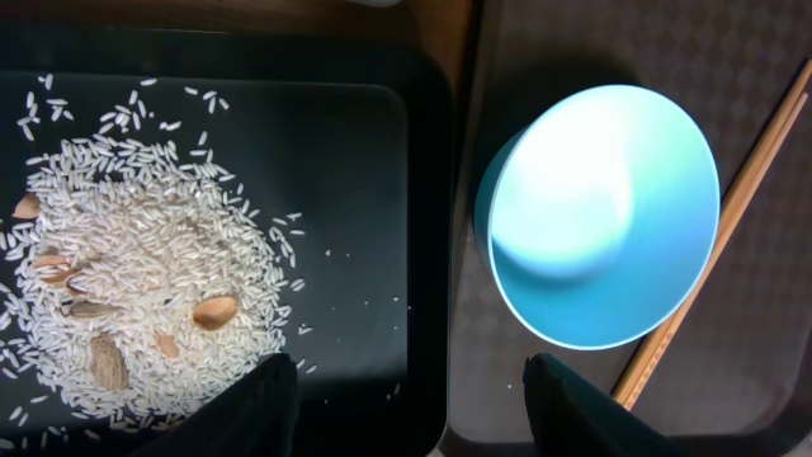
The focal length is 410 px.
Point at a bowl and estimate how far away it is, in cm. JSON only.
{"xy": [596, 210], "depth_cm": 23.2}
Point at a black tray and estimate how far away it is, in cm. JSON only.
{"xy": [331, 132], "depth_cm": 19.4}
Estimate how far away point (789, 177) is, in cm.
26.5
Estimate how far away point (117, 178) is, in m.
0.18
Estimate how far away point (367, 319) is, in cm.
21.4
